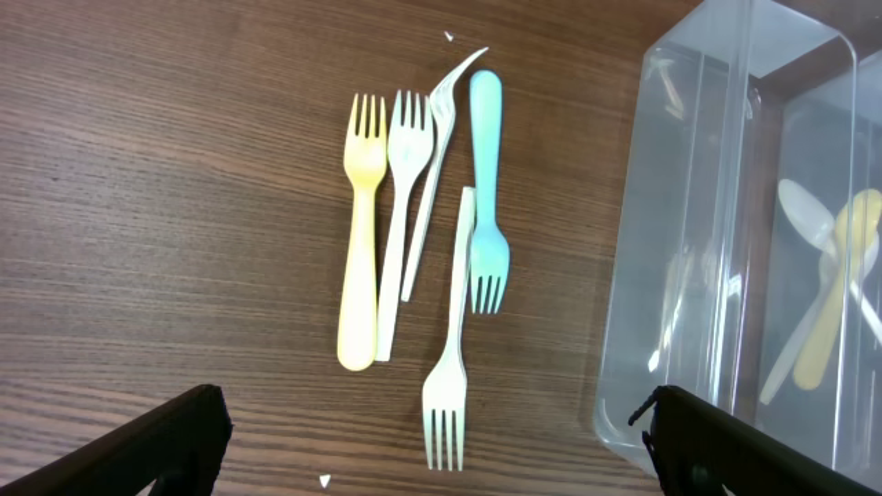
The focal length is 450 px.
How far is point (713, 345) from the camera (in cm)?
21.2
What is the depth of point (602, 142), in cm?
31.9
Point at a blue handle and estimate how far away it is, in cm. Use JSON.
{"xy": [485, 90], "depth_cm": 29.2}
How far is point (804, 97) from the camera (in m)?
0.360
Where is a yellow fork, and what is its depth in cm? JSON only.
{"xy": [365, 142], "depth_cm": 26.9}
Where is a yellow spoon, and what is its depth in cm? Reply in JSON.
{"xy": [809, 367], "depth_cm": 34.2}
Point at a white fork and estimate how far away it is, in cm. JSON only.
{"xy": [445, 380], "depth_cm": 26.3}
